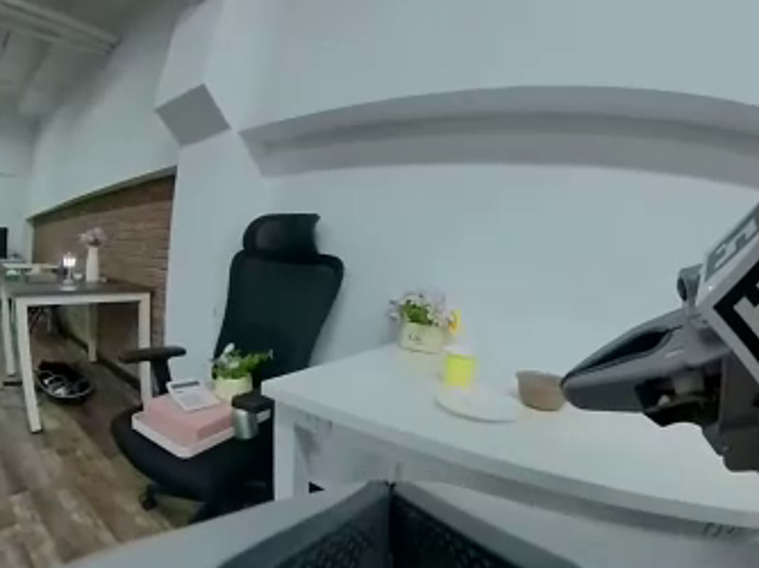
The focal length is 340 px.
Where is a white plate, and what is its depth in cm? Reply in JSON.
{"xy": [482, 405], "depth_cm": 56.2}
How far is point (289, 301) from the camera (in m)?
1.155
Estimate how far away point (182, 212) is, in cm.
136.3
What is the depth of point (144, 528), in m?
0.963
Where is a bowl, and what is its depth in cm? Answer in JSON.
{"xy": [541, 394], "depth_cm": 57.3}
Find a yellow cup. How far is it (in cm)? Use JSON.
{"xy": [457, 357], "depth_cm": 64.2}
